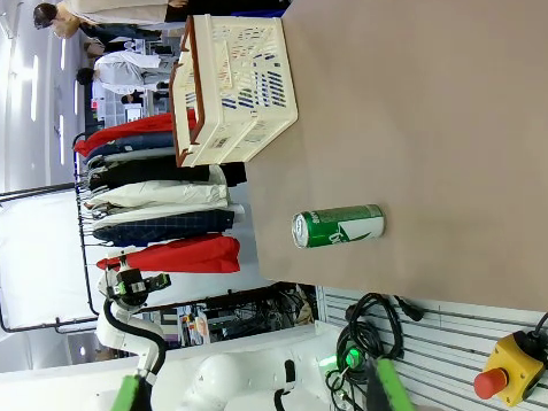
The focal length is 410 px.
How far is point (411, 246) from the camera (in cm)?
54.8
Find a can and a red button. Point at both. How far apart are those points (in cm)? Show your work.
Can: pixel (330, 226), depth ≈ 56.6 cm
Red button: pixel (491, 381), depth ≈ 47.5 cm
Gap in the image plane ≈ 29.7 cm
Depth gap = 56.6 - 47.5 = 9.1 cm
Straight-line distance = √(gap in the image plane² + depth gap²) = √(29.7² + 9.1²) = 31.1 cm
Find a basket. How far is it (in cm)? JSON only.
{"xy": [230, 75], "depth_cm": 77.3}
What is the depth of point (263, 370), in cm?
96.1
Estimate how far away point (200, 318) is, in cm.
319.7
